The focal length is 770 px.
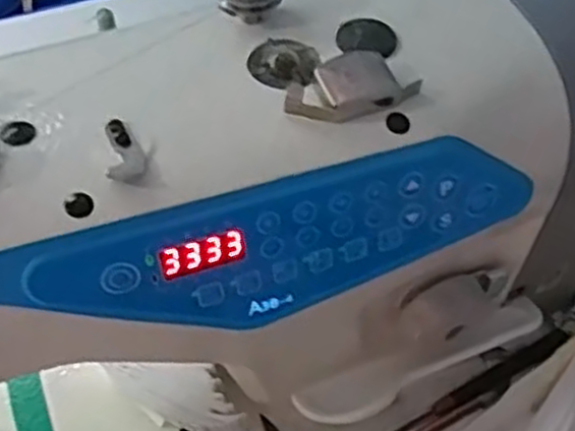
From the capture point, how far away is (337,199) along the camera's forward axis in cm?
28.2

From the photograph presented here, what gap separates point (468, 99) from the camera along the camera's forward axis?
29.1 cm

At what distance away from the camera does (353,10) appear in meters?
0.317

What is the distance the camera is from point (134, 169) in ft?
0.866

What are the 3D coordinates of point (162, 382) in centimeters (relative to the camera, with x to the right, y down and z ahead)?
(-6.7, 9.0, 41.7)

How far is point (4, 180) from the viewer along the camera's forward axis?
260 millimetres

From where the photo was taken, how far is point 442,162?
0.289 metres

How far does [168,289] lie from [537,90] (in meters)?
0.163

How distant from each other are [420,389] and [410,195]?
0.647ft

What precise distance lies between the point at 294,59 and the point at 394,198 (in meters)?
0.065

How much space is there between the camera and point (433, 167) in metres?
0.289

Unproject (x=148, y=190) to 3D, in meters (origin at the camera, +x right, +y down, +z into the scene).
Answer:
(-0.046, -0.008, 0.265)

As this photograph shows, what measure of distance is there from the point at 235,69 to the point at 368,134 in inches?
2.22

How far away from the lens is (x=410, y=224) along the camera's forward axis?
299 millimetres

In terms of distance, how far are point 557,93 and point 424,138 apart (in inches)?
2.54

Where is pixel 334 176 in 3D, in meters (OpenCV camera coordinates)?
(0.017, -0.014, 0.276)

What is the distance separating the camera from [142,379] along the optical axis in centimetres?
41.9
